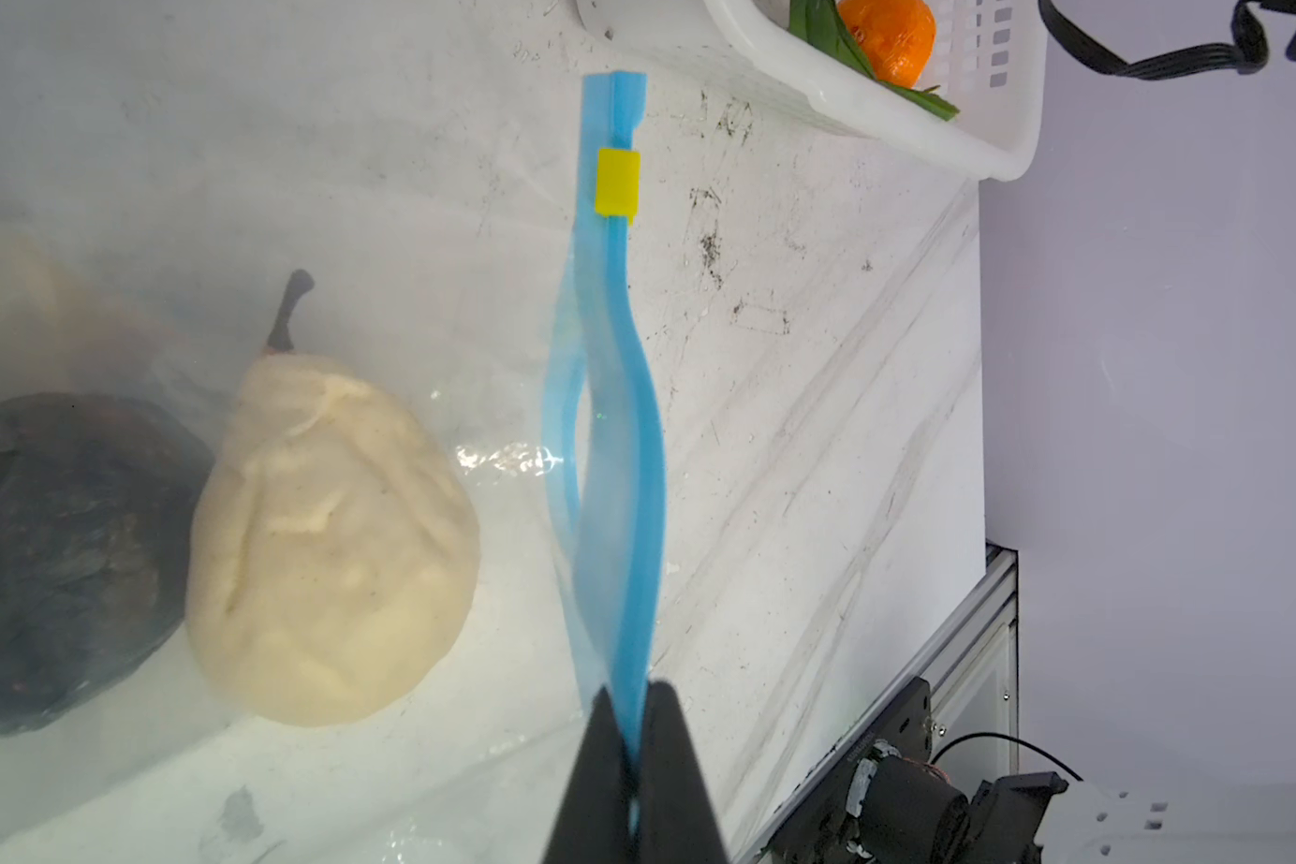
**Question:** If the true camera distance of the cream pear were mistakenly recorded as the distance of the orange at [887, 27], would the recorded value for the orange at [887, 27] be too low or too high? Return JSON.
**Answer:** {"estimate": "too low"}

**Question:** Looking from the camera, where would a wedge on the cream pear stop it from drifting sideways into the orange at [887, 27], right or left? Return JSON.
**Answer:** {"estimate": "right"}

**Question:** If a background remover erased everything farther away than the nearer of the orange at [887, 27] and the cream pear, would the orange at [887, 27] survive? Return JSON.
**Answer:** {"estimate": "no"}

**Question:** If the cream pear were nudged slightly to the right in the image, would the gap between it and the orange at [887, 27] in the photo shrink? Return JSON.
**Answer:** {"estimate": "yes"}

